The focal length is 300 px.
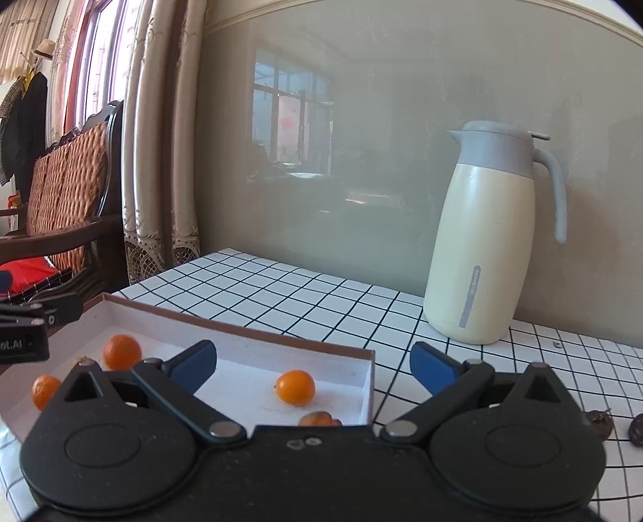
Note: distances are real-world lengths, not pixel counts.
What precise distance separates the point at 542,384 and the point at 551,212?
42.2 centimetres

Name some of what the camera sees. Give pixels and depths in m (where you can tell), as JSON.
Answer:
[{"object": "desk", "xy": [306, 296], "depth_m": 0.453}, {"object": "brownish fruit", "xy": [319, 420]}, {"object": "kumquat", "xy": [295, 387], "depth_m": 0.239}, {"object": "cream thermos jug", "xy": [482, 241], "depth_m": 0.300}, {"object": "mandarin", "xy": [121, 351], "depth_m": 0.238}]

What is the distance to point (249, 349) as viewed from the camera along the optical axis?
0.281 meters

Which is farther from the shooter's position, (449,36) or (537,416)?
(449,36)

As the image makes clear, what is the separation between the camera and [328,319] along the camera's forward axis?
1.299ft

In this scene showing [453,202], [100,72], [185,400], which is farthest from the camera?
[100,72]

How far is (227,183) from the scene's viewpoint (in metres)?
0.625

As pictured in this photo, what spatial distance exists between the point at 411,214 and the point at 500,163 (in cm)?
20.0

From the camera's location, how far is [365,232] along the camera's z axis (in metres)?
0.511

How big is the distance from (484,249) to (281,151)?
0.409 m

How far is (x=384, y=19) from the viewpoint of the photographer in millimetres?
369

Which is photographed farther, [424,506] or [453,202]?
[453,202]

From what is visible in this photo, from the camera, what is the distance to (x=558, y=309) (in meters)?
0.373

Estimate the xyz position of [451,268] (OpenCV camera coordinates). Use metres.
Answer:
(0.164, -0.006, 0.336)

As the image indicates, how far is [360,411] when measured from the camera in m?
0.241

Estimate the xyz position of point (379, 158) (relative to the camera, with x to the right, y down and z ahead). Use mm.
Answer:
(106, -188, 462)

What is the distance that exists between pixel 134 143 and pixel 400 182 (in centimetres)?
54.7

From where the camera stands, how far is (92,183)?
64.0 cm
